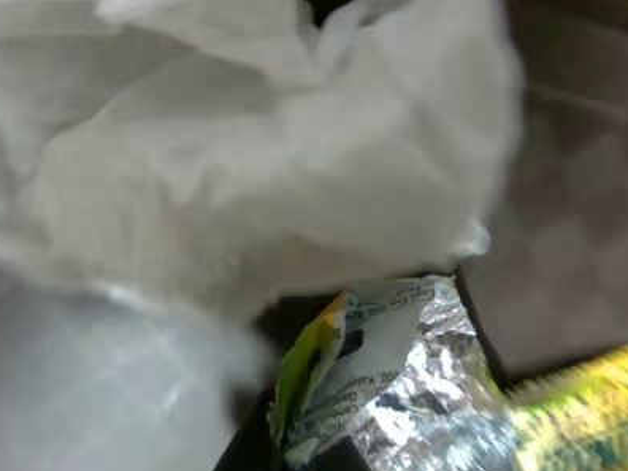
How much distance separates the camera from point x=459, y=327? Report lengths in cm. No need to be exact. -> Approx. 12 centimetres
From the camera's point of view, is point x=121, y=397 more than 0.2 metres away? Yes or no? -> No
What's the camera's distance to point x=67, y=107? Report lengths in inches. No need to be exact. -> Approx. 3 inches
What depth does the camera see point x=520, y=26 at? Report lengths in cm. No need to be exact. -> Approx. 10 centimetres
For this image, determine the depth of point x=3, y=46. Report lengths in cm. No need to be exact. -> Approx. 6 centimetres
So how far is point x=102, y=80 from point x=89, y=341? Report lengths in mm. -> Approx. 57 millimetres
